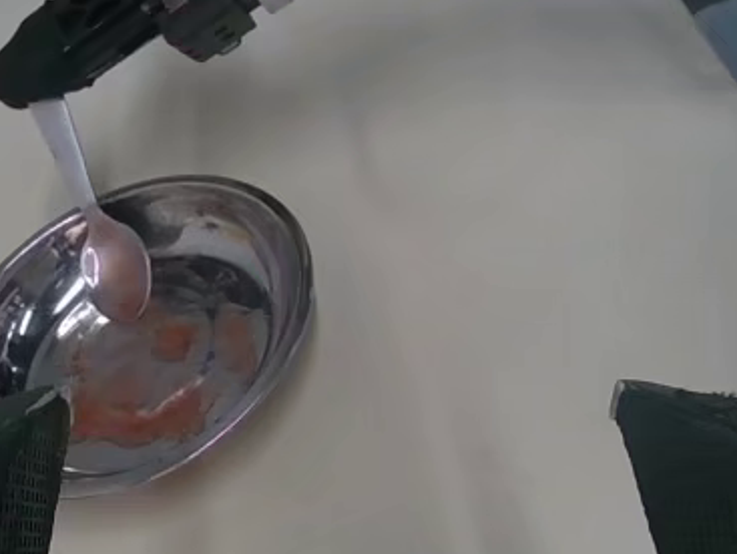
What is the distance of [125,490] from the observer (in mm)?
226

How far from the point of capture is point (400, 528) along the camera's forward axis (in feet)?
0.721

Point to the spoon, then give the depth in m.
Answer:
[97,213], 0.303 m

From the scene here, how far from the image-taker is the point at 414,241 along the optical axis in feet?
0.960

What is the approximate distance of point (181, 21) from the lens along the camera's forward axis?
0.911ft

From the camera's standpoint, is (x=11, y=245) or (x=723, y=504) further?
(x=11, y=245)

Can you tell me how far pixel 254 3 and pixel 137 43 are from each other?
47 millimetres

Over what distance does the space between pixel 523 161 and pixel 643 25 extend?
0.092 meters

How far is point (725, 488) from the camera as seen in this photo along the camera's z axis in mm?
80

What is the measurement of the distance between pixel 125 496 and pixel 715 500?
0.668ft

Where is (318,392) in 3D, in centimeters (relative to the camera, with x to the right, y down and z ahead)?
(-1.7, 3.8, 25.7)

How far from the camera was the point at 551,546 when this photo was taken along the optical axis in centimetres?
20.8

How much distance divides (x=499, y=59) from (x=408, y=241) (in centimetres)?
10.9

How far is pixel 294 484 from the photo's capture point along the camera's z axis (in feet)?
0.774

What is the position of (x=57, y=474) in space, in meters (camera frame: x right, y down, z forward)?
(-0.038, 0.024, 0.093)

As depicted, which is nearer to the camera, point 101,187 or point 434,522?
point 434,522

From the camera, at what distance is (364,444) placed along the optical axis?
24.0 centimetres

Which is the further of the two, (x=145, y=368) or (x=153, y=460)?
(x=145, y=368)
